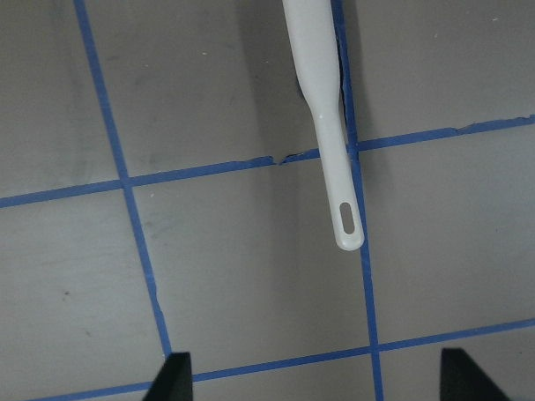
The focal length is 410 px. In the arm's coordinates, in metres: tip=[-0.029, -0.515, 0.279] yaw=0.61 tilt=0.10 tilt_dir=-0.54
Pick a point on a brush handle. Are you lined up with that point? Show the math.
Brush handle: at (308, 17)
Spot straight below the gripper: (284, 216)
Error right in the image ≈ 0.021 m
Error up in the image ≈ 0.183 m
Image right, in the arm's axes = (cos(yaw), sin(yaw)) = (cos(0.61), sin(0.61)) = (0.820, 0.573)
Image up, in the arm's axes = (-sin(yaw), cos(yaw)) = (-0.573, 0.820)
Move = error right * image right + error up * image up = 0.021 * (0.820, 0.573) + 0.183 * (-0.573, 0.820) = (-0.088, 0.162) m
New position = tip + move = (-0.029, -0.515) + (-0.088, 0.162) = (-0.117, -0.353) m
Distance to move = sqrt((-0.088)^2 + 0.162^2) = 0.184 m
Lined up (within 0.02 m)? 0.184 >= 0.02, so no
